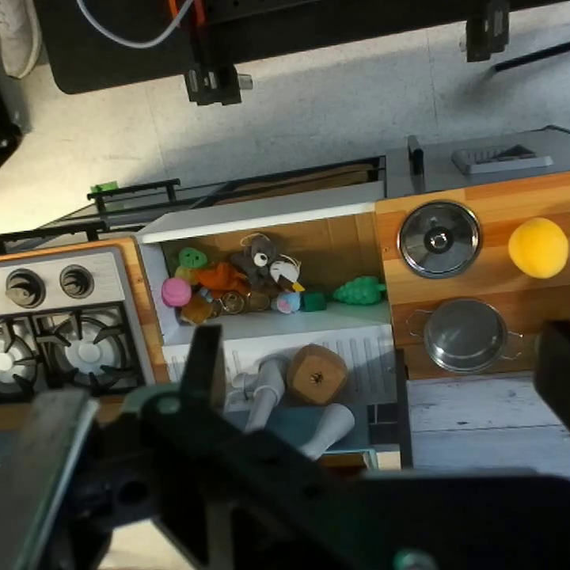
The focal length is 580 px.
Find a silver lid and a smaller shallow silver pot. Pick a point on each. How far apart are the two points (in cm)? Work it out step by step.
Silver lid: pixel (438, 232), depth ≈ 73.0 cm
Smaller shallow silver pot: pixel (467, 333), depth ≈ 77.7 cm
Offset in the image plane ≈ 14.1 cm
Depth offset = 77.7 - 73.0 = 4.7 cm
Distance = sqrt(offset in the image plane^2 + depth offset^2) = sqrt(14.1^2 + 4.7^2) = 14.9 cm
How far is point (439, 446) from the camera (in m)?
0.742
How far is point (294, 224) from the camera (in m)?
0.842
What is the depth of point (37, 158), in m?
1.416
